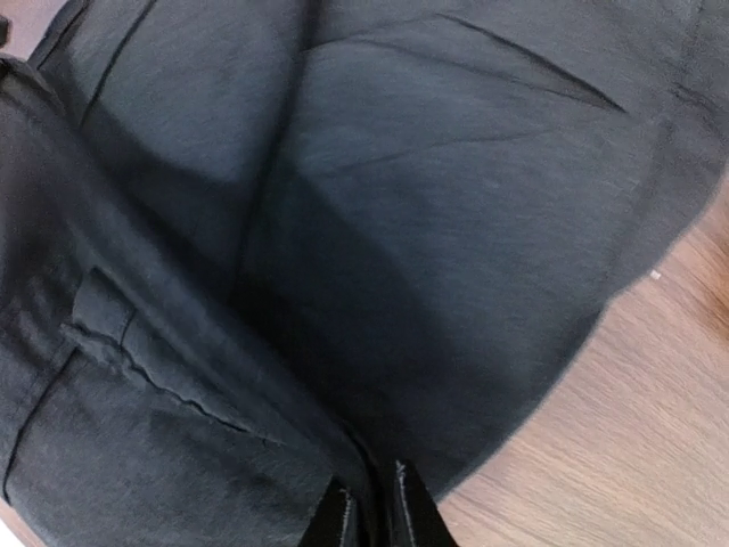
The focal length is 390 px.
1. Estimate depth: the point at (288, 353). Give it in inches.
4.4
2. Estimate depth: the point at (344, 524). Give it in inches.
2.5
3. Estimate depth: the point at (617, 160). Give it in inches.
4.0
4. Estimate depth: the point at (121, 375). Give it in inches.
4.5
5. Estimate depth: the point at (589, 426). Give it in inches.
4.8
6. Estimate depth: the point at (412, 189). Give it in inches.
4.3
